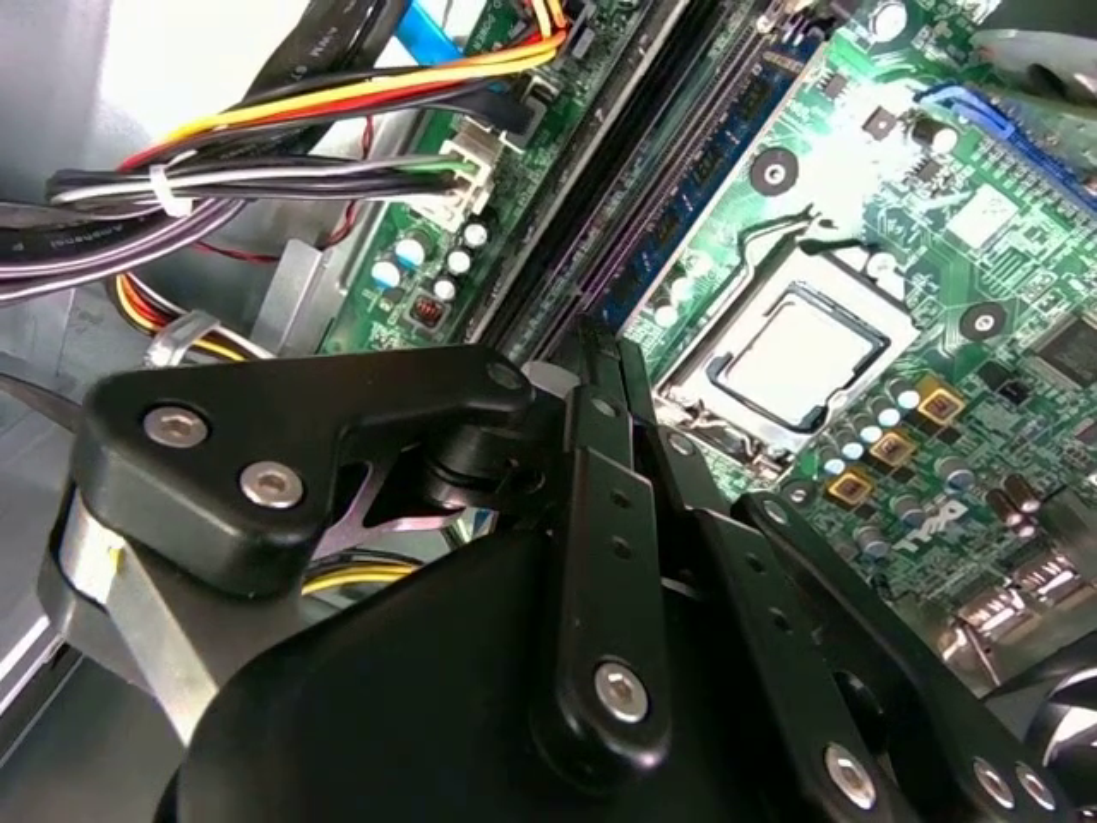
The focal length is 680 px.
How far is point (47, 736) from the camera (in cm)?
19.3
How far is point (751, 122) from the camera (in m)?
0.162
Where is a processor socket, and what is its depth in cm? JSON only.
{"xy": [806, 333], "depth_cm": 18.8}
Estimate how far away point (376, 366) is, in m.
0.104
